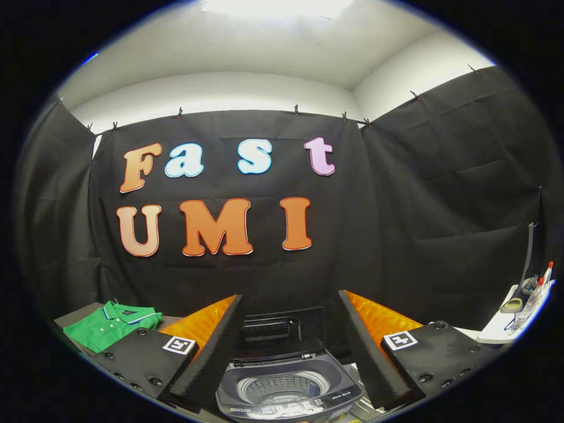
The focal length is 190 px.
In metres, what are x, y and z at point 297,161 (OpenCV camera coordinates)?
(0.092, -0.345, 1.128)

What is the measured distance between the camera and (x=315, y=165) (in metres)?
1.146

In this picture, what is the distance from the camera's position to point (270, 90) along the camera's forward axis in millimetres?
1314

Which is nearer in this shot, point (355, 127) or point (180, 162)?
point (180, 162)

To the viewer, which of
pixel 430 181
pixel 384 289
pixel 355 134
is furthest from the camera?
pixel 355 134

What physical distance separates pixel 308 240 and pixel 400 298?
74.3cm

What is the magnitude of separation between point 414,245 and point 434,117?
0.940 m

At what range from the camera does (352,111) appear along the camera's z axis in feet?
4.828

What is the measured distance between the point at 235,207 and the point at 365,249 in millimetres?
828

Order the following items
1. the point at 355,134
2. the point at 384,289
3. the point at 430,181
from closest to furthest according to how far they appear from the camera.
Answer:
the point at 430,181, the point at 384,289, the point at 355,134

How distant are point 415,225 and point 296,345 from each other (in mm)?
949

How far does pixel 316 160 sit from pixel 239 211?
59.4 centimetres

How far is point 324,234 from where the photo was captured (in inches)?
41.94

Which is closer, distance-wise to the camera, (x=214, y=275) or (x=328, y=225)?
(x=214, y=275)

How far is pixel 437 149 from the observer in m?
0.787

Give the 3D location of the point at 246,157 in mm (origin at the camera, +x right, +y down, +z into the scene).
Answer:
(-209, -366, 1076)

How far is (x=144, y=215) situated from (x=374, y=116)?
2.012 m

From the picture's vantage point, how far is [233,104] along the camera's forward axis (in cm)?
120.4

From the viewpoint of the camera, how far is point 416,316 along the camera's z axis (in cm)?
77.1

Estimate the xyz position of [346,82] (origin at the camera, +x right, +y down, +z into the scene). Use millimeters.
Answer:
(685, -1654, 1575)

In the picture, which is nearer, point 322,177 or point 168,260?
point 168,260

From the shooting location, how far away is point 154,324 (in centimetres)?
33.9

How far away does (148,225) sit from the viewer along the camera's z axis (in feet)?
2.975
